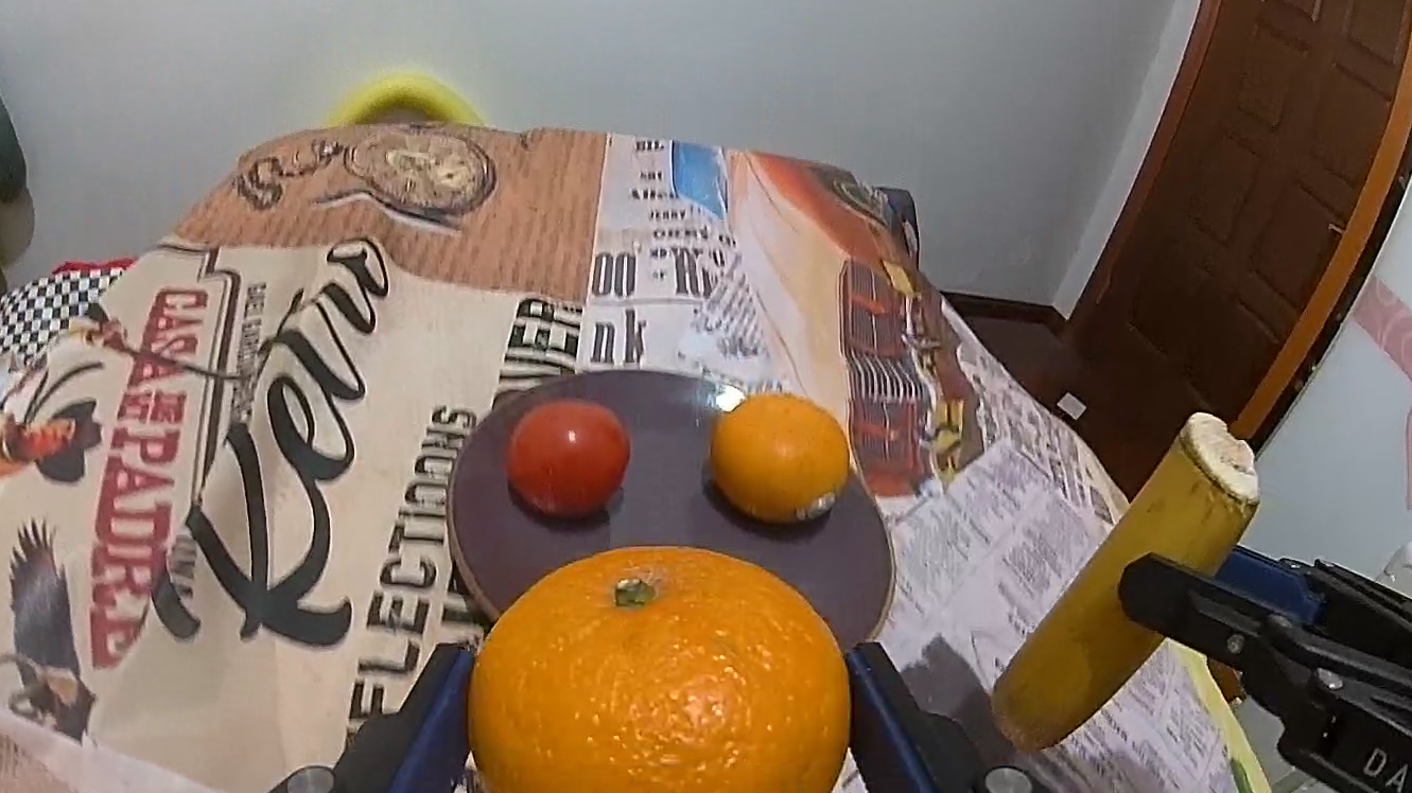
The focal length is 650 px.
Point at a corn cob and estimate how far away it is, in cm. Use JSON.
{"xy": [1118, 588], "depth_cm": 14.1}
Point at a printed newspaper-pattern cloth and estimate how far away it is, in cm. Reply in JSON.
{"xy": [291, 398], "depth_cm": 27.6}
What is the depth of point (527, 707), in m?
0.091
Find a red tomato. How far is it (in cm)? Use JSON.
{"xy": [569, 458], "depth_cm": 25.4}
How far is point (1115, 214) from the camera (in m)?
1.629
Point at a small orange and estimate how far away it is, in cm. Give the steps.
Location: (781, 458)
Endpoints: (709, 459), (851, 459)
Span in the image = 851 - 709 = 142 px
Physical span ~ 6.4 cm
Depth = focal length * physical span / span in the image = 650 * 6.4 / 142 = 29.3 cm
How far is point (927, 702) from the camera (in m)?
0.247
